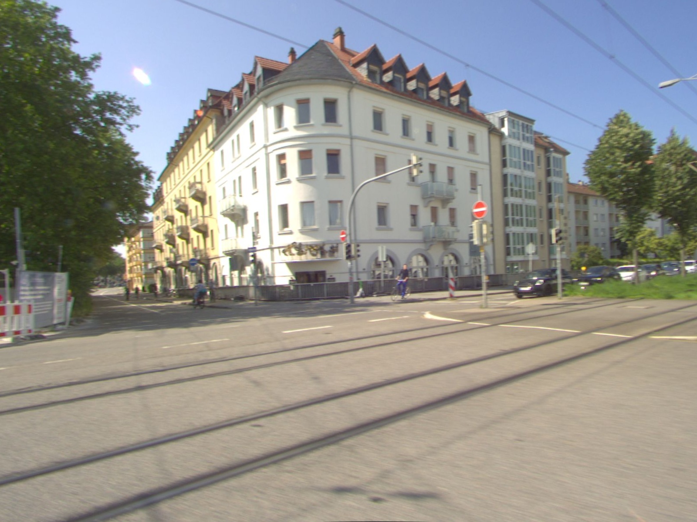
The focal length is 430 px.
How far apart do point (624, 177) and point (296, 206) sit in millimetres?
20031

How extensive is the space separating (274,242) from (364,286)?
853 centimetres

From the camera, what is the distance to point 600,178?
23.9 metres

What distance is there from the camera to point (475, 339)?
8488 mm

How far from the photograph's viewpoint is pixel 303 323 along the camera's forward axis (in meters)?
13.3

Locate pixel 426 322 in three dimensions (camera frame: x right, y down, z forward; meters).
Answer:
(2.17, 1.64, 11.71)

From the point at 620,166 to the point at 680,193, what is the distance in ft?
36.1

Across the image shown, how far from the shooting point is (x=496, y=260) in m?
40.2

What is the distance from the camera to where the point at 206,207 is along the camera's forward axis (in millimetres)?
47805

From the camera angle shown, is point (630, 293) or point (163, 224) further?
point (163, 224)

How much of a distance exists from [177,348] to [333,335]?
3.31 m

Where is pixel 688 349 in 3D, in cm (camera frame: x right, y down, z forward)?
(570, 144, 682)

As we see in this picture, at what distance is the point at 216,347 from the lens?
9.00 meters

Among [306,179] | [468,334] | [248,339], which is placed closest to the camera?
[468,334]

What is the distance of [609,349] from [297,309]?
14629mm

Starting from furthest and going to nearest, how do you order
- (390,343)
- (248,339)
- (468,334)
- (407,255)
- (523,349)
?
(407,255) → (248,339) → (468,334) → (390,343) → (523,349)

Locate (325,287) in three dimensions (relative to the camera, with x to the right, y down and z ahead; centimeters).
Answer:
(-137, 152, 2559)

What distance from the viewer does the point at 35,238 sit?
16.9 meters

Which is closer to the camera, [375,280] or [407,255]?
[375,280]

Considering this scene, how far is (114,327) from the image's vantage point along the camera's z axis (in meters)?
15.2

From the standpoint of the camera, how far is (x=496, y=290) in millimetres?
29160

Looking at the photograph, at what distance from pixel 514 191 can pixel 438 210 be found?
10.7m

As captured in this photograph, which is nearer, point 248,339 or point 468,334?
point 468,334
